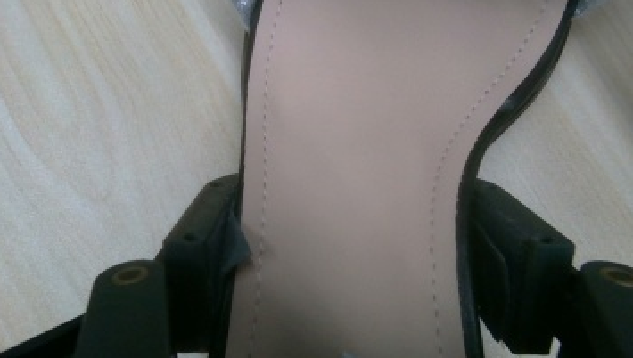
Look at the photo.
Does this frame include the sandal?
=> yes
